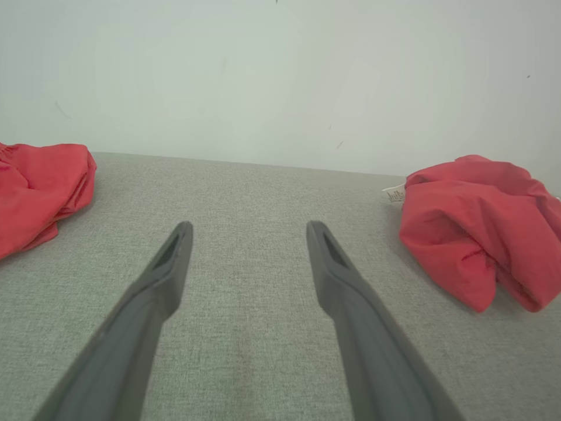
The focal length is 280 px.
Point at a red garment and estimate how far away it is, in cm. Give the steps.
Pixel: (488, 234)
Opposite edges: (425, 169), (554, 298)
Span in the image = sqrt((554 - 425)**2 + (298 - 169)**2) = 182 px
Physical span ~ 15.4 cm
Depth = focal length * physical span / span in the image = 280 * 15.4 / 182 = 23.7 cm
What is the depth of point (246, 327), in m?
0.198
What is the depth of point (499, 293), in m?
0.250
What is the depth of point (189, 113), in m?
0.567
